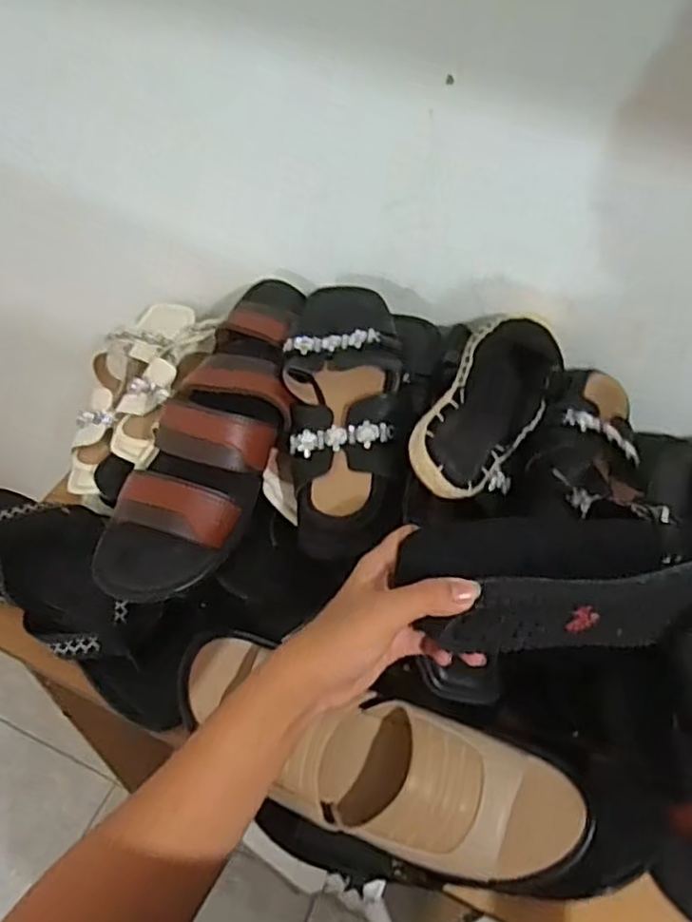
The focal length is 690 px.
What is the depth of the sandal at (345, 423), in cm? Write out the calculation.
Edge pixels: (338, 286), (355, 558)
True span: about 23.3 cm
Span in the image = sqrt((355 - 338)^2 + (558 - 286)^2) = 273 px
Distance from the camera = focal length * true span / span in the image = 690 * 23.3 / 273 = 58.9 cm
